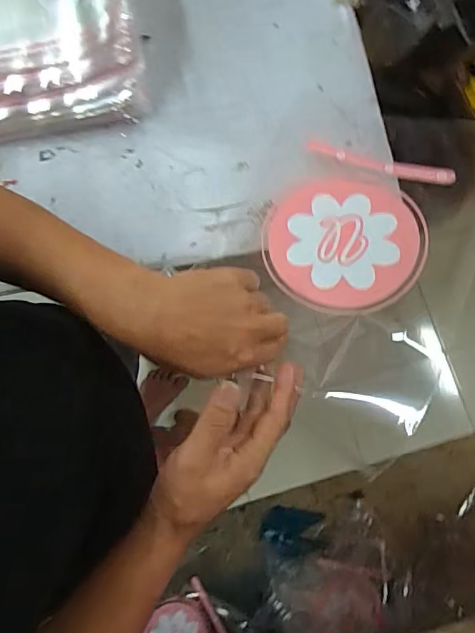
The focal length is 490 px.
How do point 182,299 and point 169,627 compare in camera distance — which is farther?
point 169,627

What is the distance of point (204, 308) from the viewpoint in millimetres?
357

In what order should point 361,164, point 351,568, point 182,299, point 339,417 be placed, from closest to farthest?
point 182,299, point 361,164, point 351,568, point 339,417

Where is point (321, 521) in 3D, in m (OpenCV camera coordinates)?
(0.201, 0.483, 1.234)

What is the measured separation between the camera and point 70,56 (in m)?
0.504

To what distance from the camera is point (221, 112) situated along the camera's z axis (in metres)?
0.563

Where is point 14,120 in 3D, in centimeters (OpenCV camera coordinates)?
(-25.0, -22.1, 52.7)

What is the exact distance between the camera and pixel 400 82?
5.113 ft

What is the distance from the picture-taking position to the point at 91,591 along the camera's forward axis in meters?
0.361

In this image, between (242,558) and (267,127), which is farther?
(242,558)

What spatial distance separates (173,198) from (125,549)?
1.125ft

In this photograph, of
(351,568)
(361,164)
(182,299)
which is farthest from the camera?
(351,568)

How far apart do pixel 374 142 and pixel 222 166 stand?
0.569 feet

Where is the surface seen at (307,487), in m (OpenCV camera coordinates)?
(0.173, 0.412, 1.258)

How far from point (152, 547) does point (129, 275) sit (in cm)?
19.0

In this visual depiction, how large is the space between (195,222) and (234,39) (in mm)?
242

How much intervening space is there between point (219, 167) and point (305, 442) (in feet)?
3.104

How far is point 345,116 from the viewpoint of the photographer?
1.808 ft

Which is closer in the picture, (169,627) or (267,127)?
(267,127)

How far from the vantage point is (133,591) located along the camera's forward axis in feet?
1.152

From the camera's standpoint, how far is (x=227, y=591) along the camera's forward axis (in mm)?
1200

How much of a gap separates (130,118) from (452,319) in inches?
46.72

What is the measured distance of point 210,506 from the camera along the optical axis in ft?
1.164
